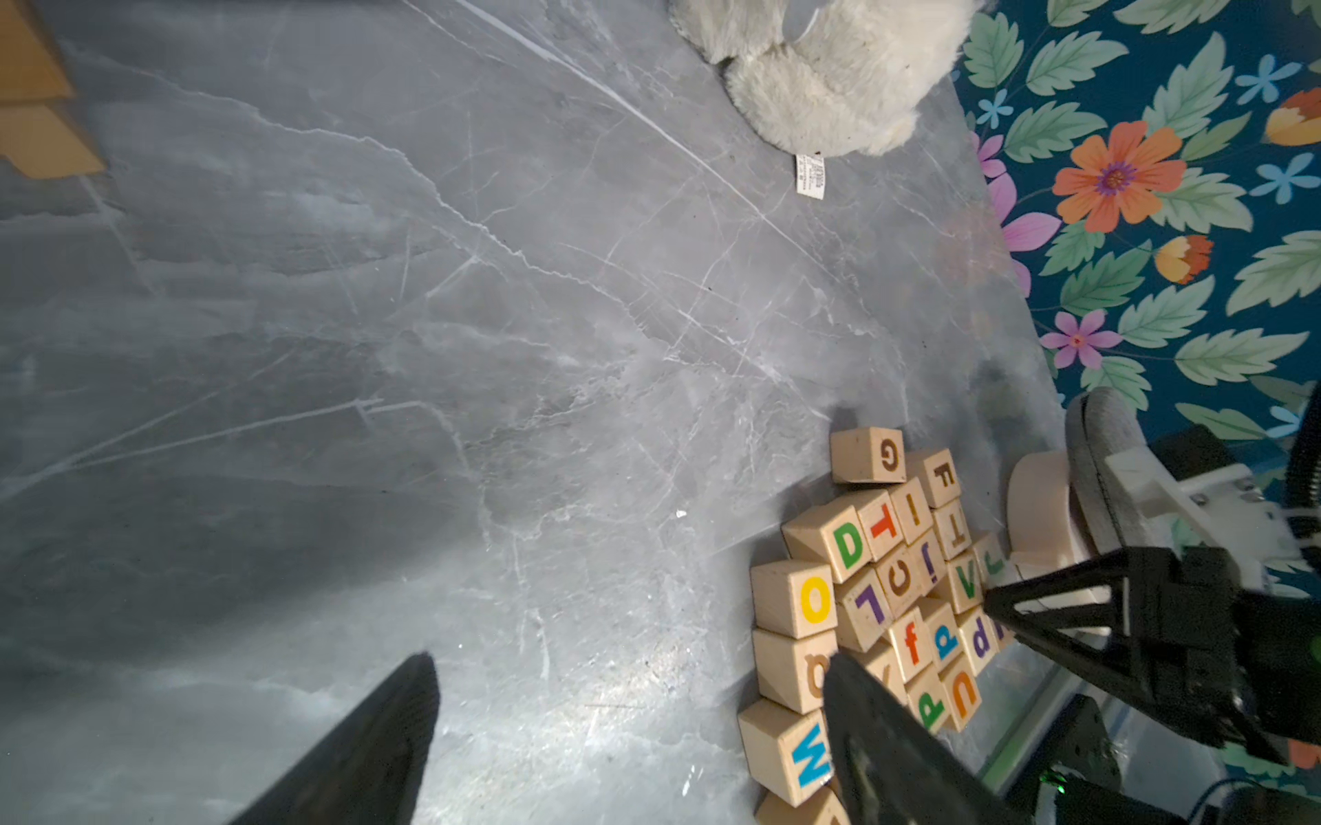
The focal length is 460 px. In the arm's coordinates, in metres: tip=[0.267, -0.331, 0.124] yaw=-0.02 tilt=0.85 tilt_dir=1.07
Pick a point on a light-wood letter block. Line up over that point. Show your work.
Light-wood letter block: pixel (791, 586)
Where the gripper would land: (513, 611)
Gap right in the image ≈ 0.126 m
Gap up in the image ≈ 0.007 m
Image right, in the arm's axes = (cos(yaw), sin(yaw)) = (cos(-0.02), sin(-0.02)) = (1.000, -0.020)
Image up, in the arm's axes = (-sin(yaw), cos(yaw)) = (0.020, 1.000)
Move = gap right × image right + gap up × image up = 0.126 × (1.000, -0.020) + 0.007 × (0.020, 1.000) = (0.126, 0.004) m
Target = tip + move = (0.267, -0.331) + (0.126, 0.004) = (0.393, -0.327) m
Distance to move = √(0.126² + 0.004²) = 0.126 m
Lined up already (within 0.02 m)? 0.126 ≥ 0.02, so no
